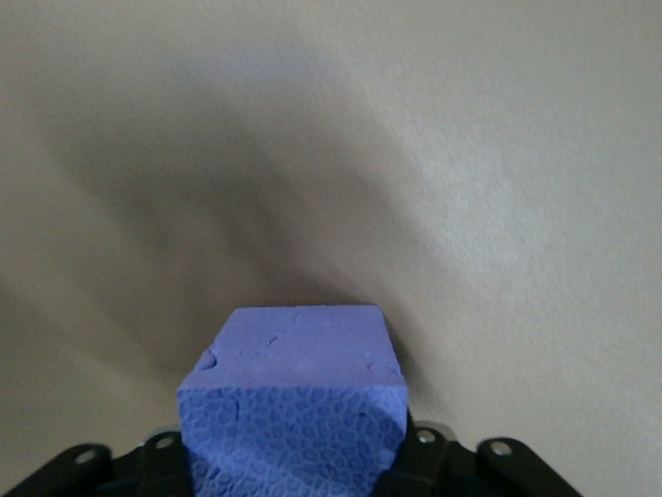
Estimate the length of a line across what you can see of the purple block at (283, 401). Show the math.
Physical size ≈ 5.8 cm
Edges: (178, 401), (407, 401)
Size in the image = 407 - 178 = 229 px
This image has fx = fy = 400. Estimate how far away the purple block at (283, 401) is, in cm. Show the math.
Depth = focal length × physical size / size in the image = 400 × 5.8 / 229 = 10.1 cm
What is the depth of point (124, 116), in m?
0.149
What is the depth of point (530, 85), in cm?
13.7
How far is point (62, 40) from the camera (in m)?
0.146
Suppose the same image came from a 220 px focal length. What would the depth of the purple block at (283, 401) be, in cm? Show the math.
Depth = focal length × physical size / size in the image = 220 × 5.8 / 229 = 5.6 cm
